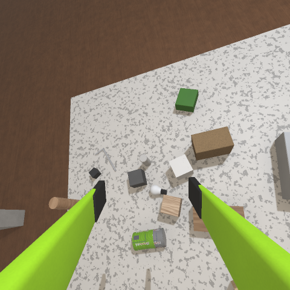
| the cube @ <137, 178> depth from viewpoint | 15.0 inches |
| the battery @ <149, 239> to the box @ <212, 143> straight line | 8.6 inches |
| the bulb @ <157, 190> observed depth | 14.7 inches |
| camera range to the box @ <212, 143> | 13.4 inches |
